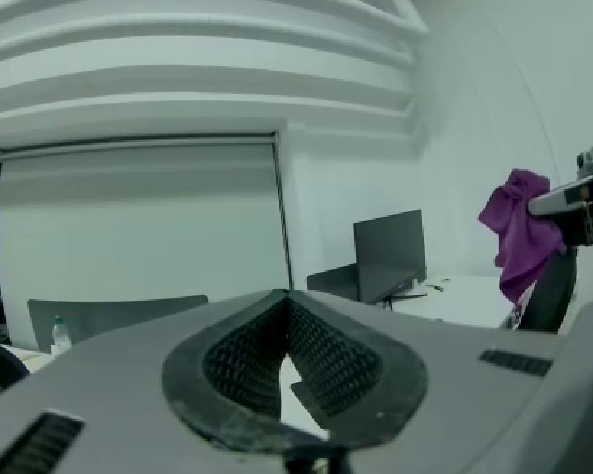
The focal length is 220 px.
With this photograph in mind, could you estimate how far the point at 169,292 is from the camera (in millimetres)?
1005

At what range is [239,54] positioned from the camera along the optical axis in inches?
31.17

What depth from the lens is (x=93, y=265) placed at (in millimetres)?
851

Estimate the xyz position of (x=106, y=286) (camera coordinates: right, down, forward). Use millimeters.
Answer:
(-917, 295, 880)

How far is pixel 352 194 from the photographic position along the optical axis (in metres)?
1.171

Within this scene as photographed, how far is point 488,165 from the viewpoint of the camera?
1030mm

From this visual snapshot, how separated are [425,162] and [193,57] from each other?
158.8 cm

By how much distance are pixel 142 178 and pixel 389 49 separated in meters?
1.471

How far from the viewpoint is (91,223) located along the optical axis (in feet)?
2.757

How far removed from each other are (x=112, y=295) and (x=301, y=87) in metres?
1.494

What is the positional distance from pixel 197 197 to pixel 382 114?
51.72 inches

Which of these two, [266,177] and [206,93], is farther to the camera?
[266,177]

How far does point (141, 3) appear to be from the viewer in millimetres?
620

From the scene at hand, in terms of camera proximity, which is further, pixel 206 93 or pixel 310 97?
pixel 310 97

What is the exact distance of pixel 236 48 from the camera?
784mm

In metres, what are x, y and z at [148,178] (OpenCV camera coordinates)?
(-0.753, -0.266, 0.940)

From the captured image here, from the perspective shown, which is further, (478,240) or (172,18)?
(478,240)
